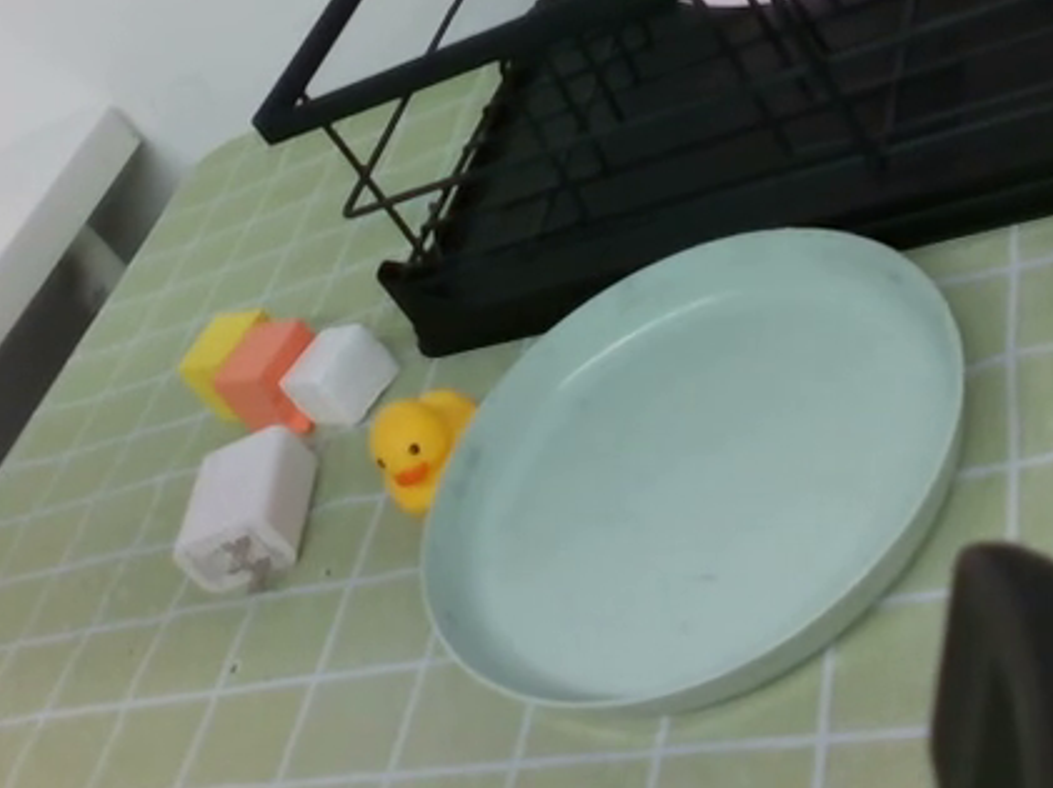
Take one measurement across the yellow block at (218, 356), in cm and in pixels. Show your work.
Real size ≈ 4.0 cm
Edge pixels: (205, 400), (231, 314)
Apparent size = √((231 − 205)² + (400 − 314)²) = 90 px
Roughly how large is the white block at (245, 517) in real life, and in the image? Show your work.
Real size ≈ 6.6 cm
Edge pixels: (223, 592), (273, 427)
Apparent size = √((273 − 223)² + (592 − 427)²) = 172 px
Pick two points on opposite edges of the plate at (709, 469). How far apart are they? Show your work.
Real size ≈ 18.6 cm
Edge pixels: (491, 685), (912, 264)
Apparent size = √((912 − 491)² + (685 − 264)²) = 595 px
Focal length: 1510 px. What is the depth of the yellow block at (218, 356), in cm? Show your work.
Depth = focal length × real size ÷ apparent size = 1510 × 4.0 ÷ 90 = 67.1 cm
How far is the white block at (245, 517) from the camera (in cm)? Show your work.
Depth = focal length × real size ÷ apparent size = 1510 × 6.6 ÷ 172 = 57.9 cm
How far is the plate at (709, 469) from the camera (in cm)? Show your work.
Depth = focal length × real size ÷ apparent size = 1510 × 18.6 ÷ 595 = 47.2 cm
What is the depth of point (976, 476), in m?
0.422
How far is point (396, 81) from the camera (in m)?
0.523
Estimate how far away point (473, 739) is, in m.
0.458
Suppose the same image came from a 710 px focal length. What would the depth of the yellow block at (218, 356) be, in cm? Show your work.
Depth = focal length × real size ÷ apparent size = 710 × 4.0 ÷ 90 = 31.6 cm
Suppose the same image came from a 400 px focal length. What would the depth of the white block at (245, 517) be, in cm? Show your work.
Depth = focal length × real size ÷ apparent size = 400 × 6.6 ÷ 172 = 15.3 cm
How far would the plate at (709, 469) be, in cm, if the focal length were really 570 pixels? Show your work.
Depth = focal length × real size ÷ apparent size = 570 × 18.6 ÷ 595 = 17.8 cm
